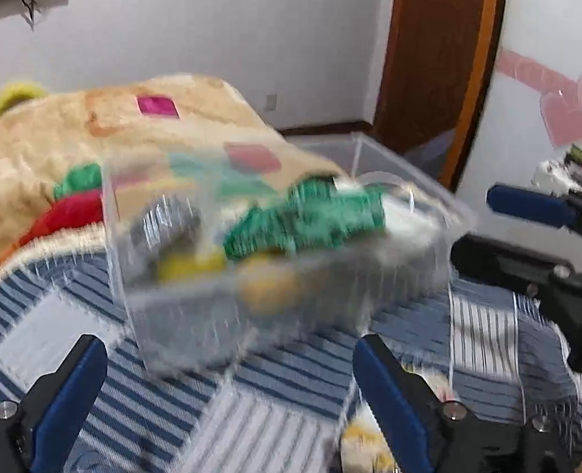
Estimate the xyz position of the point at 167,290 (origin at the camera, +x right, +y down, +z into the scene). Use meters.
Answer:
(-0.054, 0.024, 0.144)

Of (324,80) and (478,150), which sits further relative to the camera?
(324,80)

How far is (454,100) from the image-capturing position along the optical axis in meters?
1.786

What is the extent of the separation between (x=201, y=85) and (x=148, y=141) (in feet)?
1.048

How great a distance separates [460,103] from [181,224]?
2.029m

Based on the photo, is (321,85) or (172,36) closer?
(172,36)

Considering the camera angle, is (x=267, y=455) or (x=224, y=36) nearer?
(x=267, y=455)

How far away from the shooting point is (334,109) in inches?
86.82

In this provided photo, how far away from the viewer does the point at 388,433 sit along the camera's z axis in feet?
0.264

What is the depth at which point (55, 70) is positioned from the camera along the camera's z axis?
103.4 cm

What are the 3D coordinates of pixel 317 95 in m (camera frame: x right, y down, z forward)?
(0.190, -0.879, 2.041)

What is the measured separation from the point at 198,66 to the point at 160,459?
164.6cm

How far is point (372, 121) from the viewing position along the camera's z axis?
7.822 feet

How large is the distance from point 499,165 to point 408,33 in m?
1.219

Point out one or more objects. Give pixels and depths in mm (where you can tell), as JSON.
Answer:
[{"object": "blue-and-white striped cloth", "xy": [208, 445], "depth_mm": 156}, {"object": "bag", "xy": [169, 226], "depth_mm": 211}, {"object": "clear plastic bin", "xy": [287, 310]}, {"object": "green knit glove", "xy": [304, 221], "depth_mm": 196}, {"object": "wooden door", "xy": [444, 13], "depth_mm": 1584}]

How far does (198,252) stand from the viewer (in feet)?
0.708

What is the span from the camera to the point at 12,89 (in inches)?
36.67

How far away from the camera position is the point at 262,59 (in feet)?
5.422
